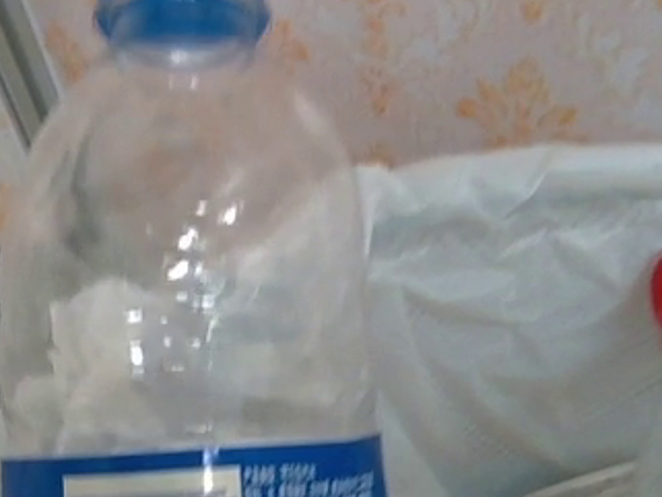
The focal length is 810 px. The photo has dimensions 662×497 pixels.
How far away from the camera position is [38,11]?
548 millimetres

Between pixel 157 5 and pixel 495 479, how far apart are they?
0.554 ft

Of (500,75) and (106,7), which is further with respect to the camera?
(500,75)

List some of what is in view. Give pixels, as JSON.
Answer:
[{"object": "clear blue-labelled bottle", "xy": [186, 423]}]

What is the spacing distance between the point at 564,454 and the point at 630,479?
0.061 ft

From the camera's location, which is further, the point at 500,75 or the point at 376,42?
the point at 376,42

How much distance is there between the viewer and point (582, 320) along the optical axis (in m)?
0.21

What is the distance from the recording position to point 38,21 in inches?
21.97

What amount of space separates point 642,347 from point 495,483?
0.191 ft

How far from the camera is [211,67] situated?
13.2 centimetres

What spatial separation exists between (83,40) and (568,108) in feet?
1.15

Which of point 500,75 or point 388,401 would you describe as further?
point 500,75

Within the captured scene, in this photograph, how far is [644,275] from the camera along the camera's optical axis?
20.0 centimetres

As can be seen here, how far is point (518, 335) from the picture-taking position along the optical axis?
0.21 metres

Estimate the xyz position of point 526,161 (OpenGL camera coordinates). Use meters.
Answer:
(0.045, 0.020, -0.195)

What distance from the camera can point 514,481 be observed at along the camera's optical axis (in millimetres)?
240

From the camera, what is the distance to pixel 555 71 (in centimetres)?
29.2

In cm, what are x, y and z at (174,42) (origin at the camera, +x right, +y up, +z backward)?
(-2.5, 3.3, -13.0)
